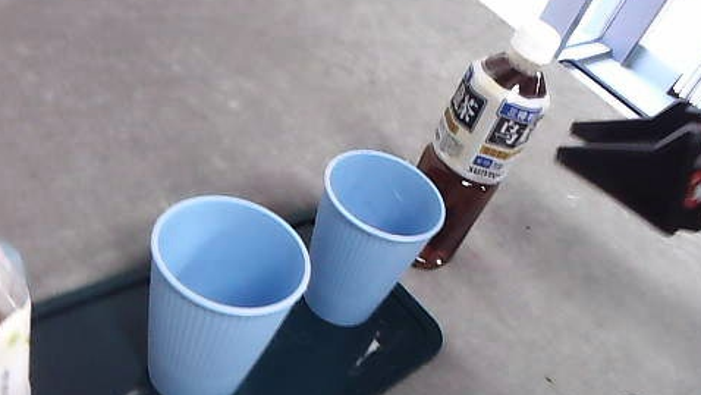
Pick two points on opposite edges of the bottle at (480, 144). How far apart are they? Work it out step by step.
Real size ≈ 6.2 cm
Endpoints: (440, 120), (512, 163)
Size in pixels = √((512 − 440)² + (163 − 120)²) = 84 px
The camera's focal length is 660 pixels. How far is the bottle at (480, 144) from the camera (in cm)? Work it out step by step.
Distance = focal length × real size ÷ size in pixels = 660 × 6.2 ÷ 84 = 48.7 cm
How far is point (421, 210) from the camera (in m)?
0.460
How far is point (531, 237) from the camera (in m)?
0.667
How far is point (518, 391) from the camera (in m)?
0.516
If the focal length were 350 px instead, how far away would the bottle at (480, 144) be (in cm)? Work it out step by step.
Distance = focal length × real size ÷ size in pixels = 350 × 6.2 ÷ 84 = 25.8 cm
